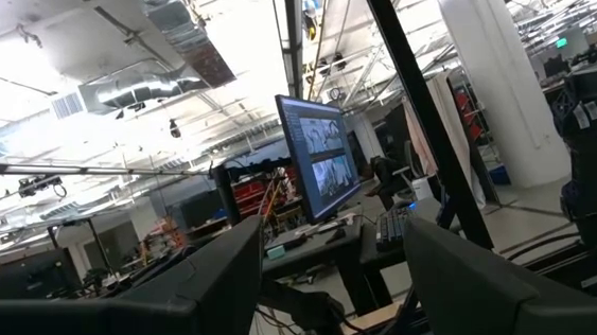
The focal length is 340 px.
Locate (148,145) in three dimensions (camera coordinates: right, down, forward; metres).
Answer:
(-2.189, -0.319, 5.058)

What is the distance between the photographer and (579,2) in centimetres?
438.5

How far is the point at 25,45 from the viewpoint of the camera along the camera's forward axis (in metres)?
2.920

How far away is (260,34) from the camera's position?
379.5 centimetres

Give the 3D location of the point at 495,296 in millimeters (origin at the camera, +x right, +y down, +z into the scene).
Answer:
(37, 24, 63)

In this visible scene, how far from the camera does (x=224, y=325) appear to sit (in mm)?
69

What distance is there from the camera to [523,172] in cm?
358.4

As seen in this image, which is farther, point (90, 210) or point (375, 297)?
point (90, 210)

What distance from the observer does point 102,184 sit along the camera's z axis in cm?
492.3

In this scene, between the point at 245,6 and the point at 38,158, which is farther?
the point at 38,158

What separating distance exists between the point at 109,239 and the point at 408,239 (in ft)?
17.892

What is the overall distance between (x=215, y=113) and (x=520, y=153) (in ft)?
12.927

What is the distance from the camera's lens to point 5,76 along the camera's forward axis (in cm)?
319.3

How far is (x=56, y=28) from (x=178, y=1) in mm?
1149

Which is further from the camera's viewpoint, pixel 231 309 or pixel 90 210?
pixel 90 210

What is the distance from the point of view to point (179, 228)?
190.55 inches

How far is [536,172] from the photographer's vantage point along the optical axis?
3509mm

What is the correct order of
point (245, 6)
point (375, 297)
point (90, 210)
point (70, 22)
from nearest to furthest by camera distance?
point (375, 297) < point (70, 22) < point (245, 6) < point (90, 210)

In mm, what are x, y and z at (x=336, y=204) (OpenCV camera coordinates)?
(141, 134, 1263)

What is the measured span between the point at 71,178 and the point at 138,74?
2.143 meters

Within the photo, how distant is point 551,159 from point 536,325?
4.241 metres

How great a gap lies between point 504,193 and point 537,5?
8.630 feet

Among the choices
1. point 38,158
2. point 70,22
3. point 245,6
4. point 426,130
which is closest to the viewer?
point 426,130
